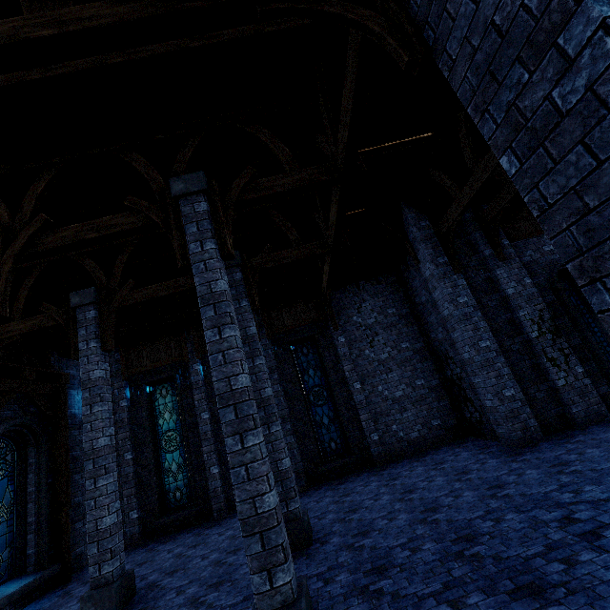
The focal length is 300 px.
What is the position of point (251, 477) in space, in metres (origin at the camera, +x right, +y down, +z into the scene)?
(-0.73, 2.33, 4.14)

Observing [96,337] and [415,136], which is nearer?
[96,337]

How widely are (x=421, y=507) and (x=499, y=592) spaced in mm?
3142

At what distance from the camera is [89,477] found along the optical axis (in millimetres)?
6848

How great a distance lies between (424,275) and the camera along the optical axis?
1083 centimetres

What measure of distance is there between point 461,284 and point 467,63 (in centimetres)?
844

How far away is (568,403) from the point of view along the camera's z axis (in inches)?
343

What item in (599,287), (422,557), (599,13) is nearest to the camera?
(599,13)

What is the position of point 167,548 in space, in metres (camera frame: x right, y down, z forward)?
(-4.17, 7.38, 9.24)

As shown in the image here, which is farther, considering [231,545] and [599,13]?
[231,545]

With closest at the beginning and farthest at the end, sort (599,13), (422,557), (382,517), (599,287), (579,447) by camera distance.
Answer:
(599,13) → (599,287) → (422,557) → (382,517) → (579,447)

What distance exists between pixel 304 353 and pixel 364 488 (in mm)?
5485

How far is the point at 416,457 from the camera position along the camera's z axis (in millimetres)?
10758

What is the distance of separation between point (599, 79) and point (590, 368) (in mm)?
10874

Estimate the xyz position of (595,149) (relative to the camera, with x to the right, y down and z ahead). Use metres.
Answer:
(1.69, -0.91, 1.78)

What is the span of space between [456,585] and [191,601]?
4751 millimetres

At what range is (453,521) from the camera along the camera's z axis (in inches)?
219

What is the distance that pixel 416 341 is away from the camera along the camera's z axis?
12.7 meters

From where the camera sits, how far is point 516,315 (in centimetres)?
970

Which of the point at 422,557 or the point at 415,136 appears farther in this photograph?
the point at 415,136

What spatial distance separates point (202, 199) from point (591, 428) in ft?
37.0

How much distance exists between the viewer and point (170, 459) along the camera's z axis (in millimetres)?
11727

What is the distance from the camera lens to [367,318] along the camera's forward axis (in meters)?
13.0
